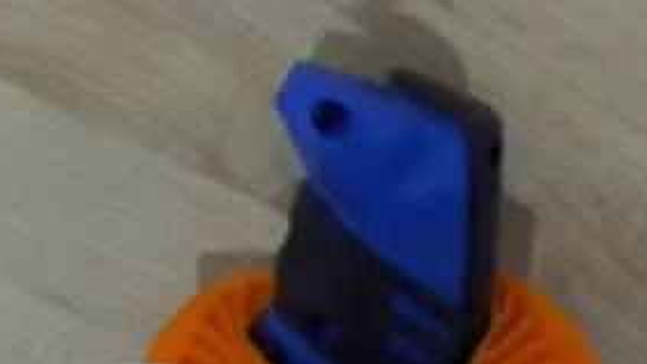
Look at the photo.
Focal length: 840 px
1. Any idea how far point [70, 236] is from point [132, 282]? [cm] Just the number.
1.7
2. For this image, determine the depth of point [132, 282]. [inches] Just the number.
7.7
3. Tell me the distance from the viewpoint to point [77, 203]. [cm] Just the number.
19.0
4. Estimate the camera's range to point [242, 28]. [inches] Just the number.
6.9
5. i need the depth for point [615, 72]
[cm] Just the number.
17.7
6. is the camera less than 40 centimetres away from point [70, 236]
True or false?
True
